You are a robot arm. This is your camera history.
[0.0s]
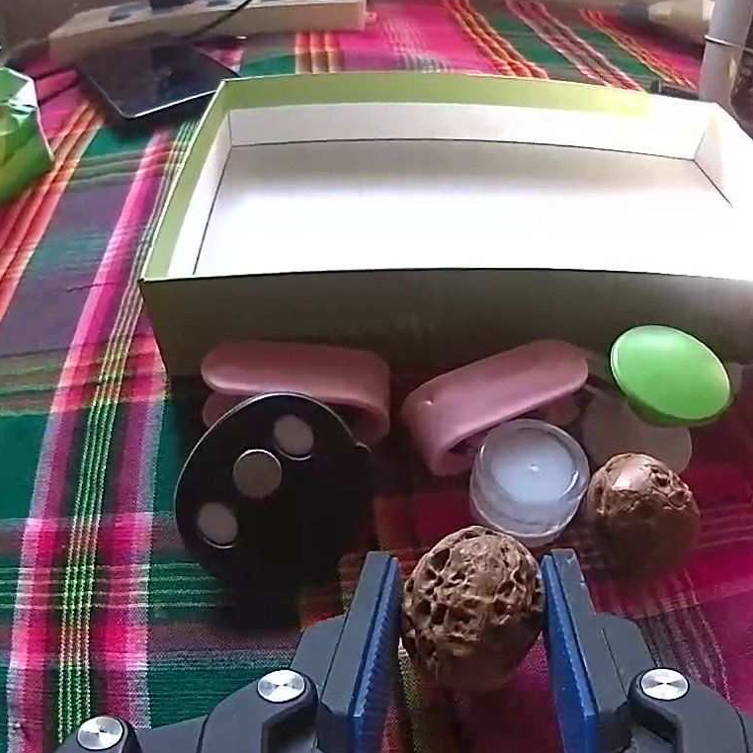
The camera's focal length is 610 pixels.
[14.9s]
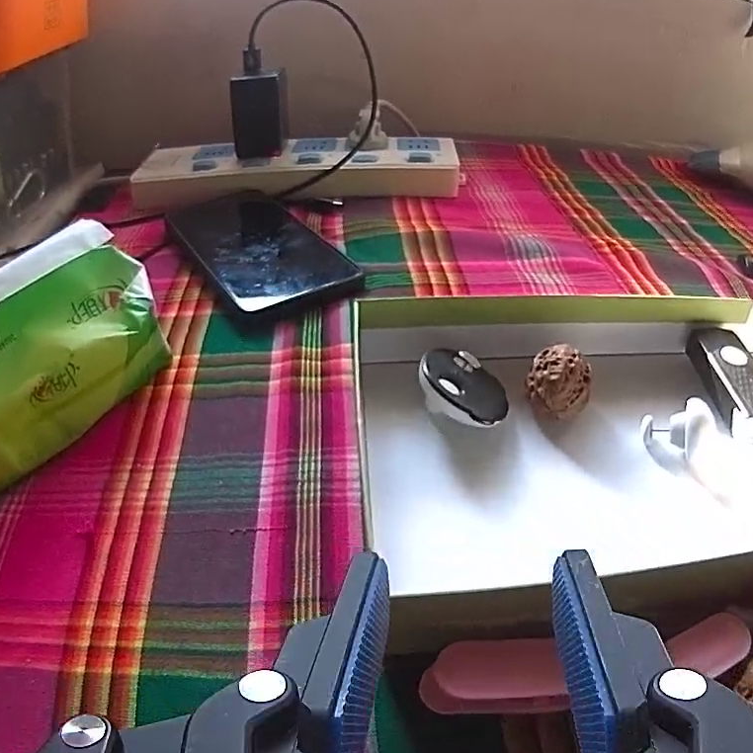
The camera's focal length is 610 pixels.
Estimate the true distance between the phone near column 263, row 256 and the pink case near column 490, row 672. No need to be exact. about 256 mm
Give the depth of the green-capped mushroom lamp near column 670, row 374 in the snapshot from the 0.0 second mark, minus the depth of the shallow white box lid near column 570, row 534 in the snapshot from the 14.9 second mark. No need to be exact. -65 mm
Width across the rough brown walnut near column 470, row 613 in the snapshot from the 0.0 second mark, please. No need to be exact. about 26 mm
